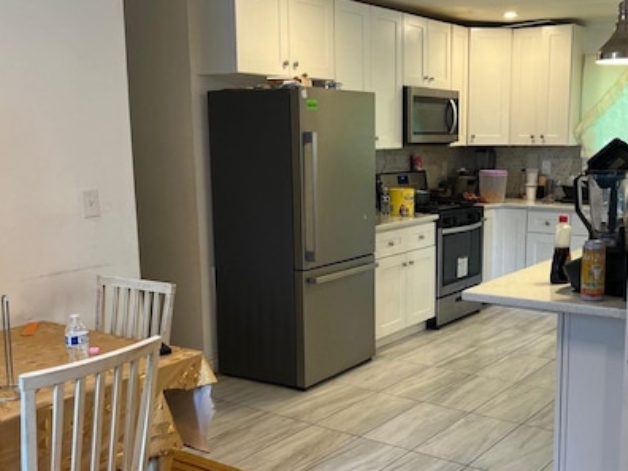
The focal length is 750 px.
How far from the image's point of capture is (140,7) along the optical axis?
448 centimetres

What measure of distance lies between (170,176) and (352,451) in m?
2.00

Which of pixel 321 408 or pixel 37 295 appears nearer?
pixel 37 295

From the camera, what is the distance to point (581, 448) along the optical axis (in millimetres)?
2403

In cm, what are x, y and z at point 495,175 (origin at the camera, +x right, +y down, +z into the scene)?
(153, -51, 619)

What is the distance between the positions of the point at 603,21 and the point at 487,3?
4.31 ft

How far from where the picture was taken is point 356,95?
14.1 feet

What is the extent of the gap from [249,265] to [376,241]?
0.88 m

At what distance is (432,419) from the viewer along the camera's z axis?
3756mm

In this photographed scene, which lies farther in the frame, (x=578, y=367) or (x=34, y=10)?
(x=34, y=10)

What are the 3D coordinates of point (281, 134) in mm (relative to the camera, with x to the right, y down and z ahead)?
(-169, -539, 4042)

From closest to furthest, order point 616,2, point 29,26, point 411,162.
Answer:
point 29,26
point 616,2
point 411,162

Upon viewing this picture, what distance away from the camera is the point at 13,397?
84.8 inches

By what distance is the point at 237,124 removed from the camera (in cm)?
421

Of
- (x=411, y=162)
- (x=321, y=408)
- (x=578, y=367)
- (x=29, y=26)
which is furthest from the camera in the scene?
(x=411, y=162)

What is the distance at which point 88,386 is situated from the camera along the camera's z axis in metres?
2.25

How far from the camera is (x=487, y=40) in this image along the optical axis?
6.04 metres

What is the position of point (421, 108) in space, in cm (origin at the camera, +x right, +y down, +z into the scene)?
(79, -93, 548)

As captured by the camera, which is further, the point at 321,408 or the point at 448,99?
the point at 448,99

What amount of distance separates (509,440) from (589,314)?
1.47 metres

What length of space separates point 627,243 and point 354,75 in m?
2.91

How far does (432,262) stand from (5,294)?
10.2 ft

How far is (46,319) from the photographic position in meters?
3.15
